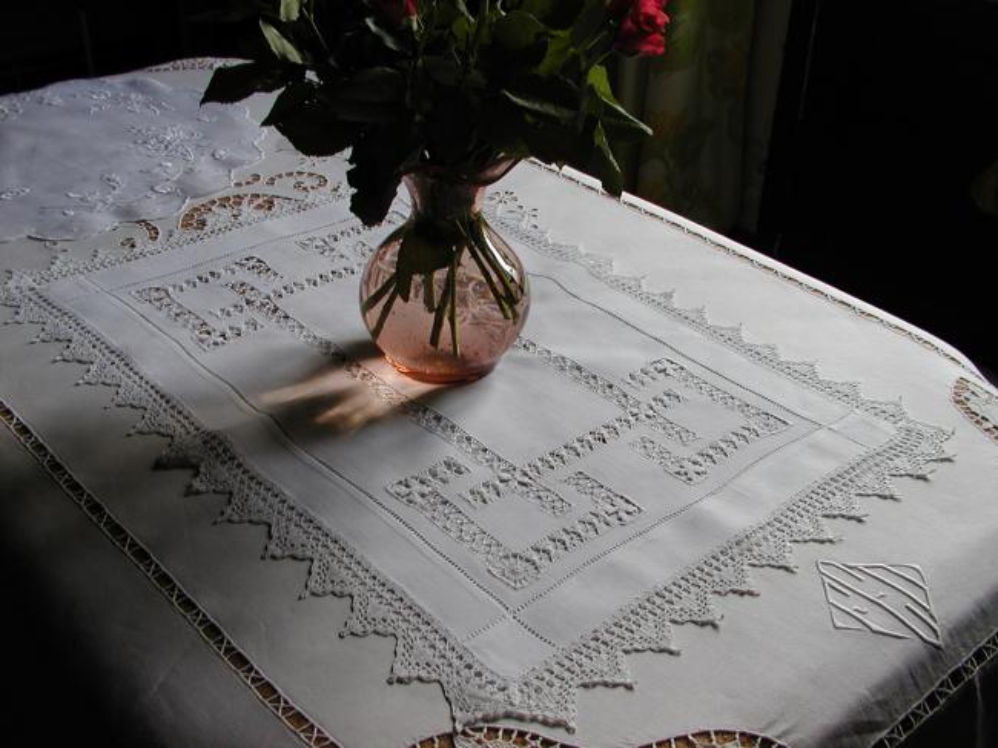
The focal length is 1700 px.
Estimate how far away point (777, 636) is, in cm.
132.7
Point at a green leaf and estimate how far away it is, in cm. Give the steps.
Pixel: (246, 82)
Endpoints: (204, 91), (303, 71)
Size in pixels = √((303 − 204)² + (91 − 71)²) = 101 px
Physical size ≈ 8.5 cm
Depth = focal length × physical size ÷ size in pixels = 1700 × 8.5 ÷ 101 = 143.1 cm
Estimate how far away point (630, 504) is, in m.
1.451
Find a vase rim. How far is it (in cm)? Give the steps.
Pixel: (469, 177)
Endpoints: (404, 175), (519, 162)
Size in pixels = √((519 − 404)² + (175 − 162)²) = 116 px
Physical size ≈ 10.0 cm
Depth = focal length × physical size ÷ size in pixels = 1700 × 10.0 ÷ 116 = 146.6 cm
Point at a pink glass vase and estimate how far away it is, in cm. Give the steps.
Pixel: (446, 283)
Endpoints: (438, 381), (452, 175)
Size in pixels = √((452 − 438)² + (381 − 175)²) = 206 px
Physical size ≈ 18.9 cm
Depth = focal length × physical size ÷ size in pixels = 1700 × 18.9 ÷ 206 = 156.0 cm
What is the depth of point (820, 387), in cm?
160.7
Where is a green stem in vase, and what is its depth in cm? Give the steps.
Pixel: (453, 303)
Endpoints: (455, 252), (455, 357)
Size in pixels = 357 − 252 = 105 px
Physical size ≈ 9.5 cm
Depth = focal length × physical size ÷ size in pixels = 1700 × 9.5 ÷ 105 = 153.8 cm
